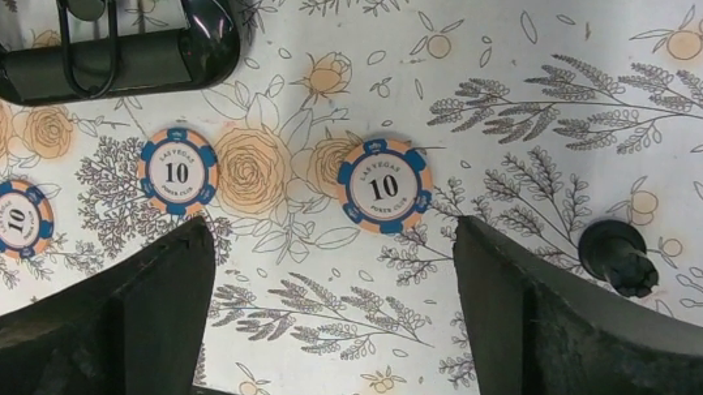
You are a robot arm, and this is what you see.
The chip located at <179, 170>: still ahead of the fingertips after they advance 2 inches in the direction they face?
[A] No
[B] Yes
B
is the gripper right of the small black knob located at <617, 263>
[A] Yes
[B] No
B
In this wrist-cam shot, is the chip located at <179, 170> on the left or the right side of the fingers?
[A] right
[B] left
B
